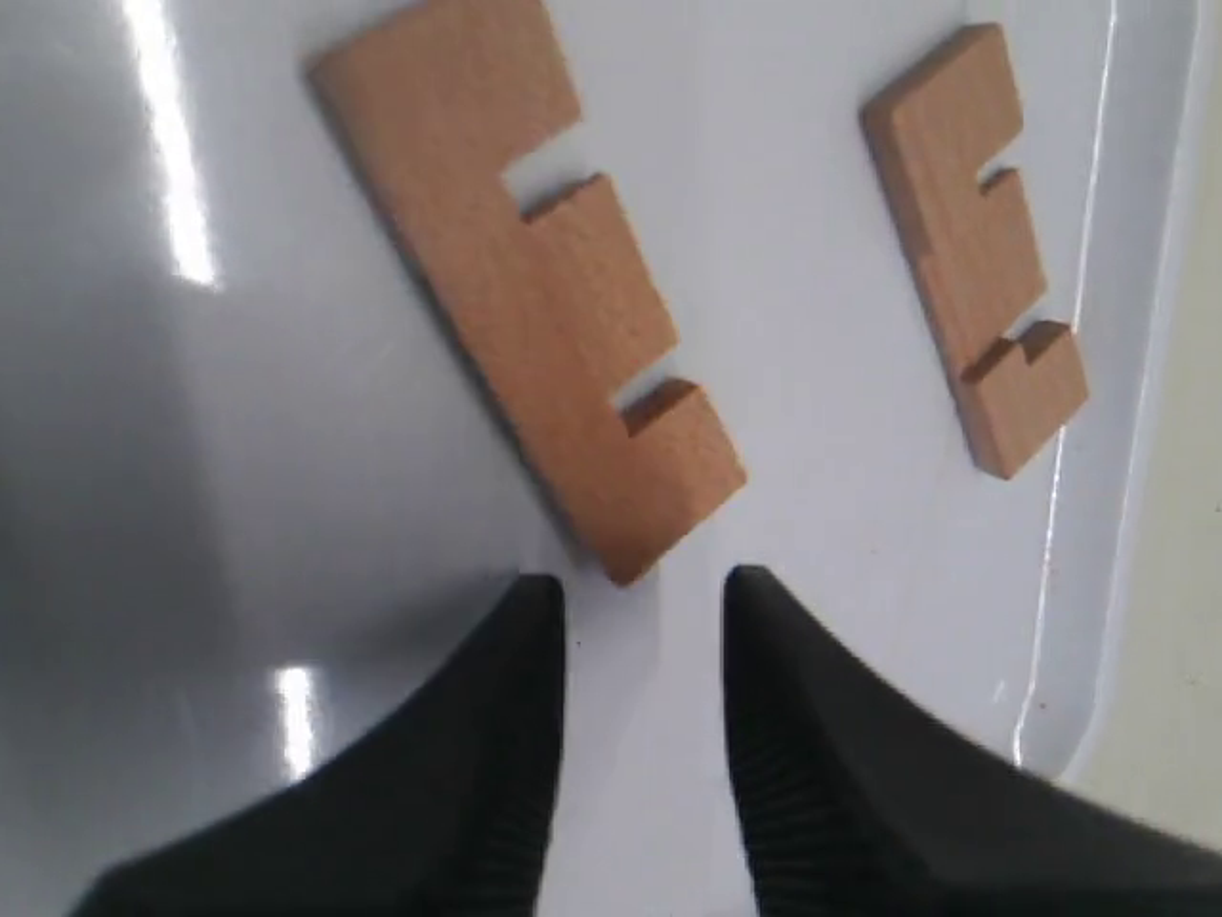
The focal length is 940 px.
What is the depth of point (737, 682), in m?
0.108
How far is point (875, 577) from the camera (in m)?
0.172
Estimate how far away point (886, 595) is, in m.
0.175
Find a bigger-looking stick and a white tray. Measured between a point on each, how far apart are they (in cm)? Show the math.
Bigger-looking stick: pixel (514, 268), depth: about 10.9 cm
White tray: pixel (230, 480), depth: about 10.3 cm
Difference in the image plane: about 3.9 cm
Depth difference = 10.9 - 10.3 = 0.6 cm
Straight-line distance = sqrt(difference in the image plane^2 + depth difference^2) = sqrt(3.9^2 + 0.6^2) = 3.9 cm
